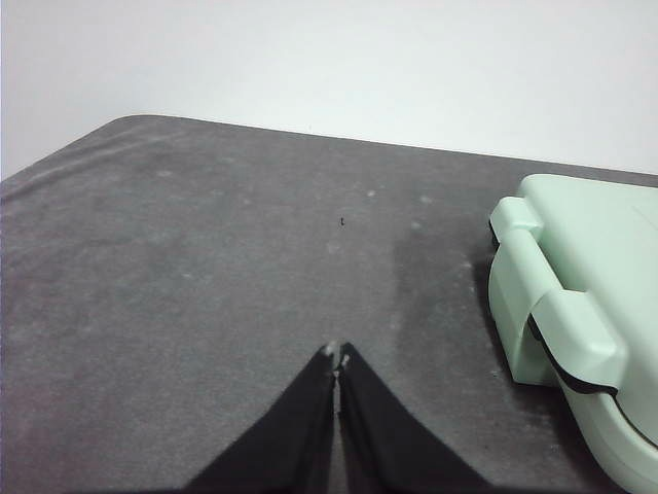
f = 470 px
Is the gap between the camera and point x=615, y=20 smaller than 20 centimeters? no
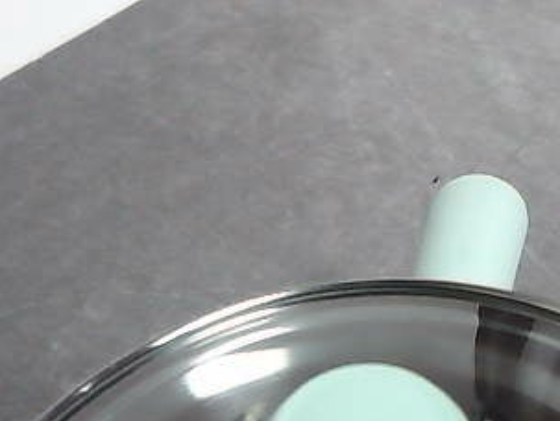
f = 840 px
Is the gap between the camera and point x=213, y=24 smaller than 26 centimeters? no
